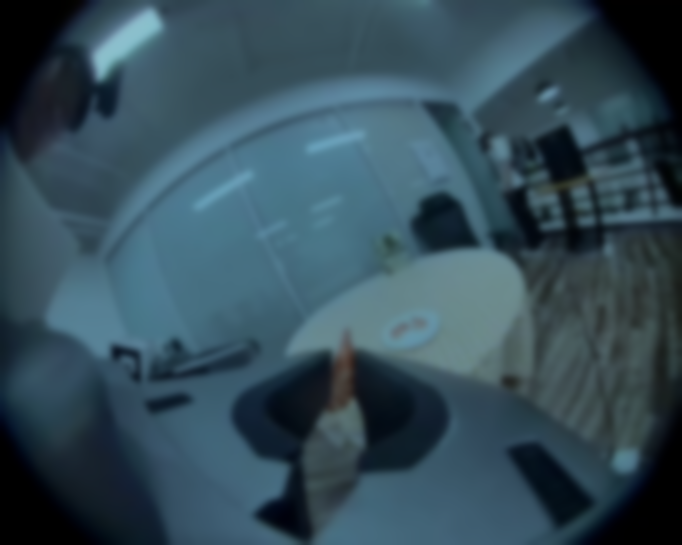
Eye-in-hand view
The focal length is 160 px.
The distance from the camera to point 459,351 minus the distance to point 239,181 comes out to -34.0 in.
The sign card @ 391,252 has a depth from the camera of 37.7 in.
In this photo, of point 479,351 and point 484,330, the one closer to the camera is point 479,351.
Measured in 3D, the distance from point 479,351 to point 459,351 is 1.5 in.
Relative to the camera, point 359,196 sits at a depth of 49.1 in.
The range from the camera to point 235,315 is 44.5 in.
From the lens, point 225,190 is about 42.8 in away.
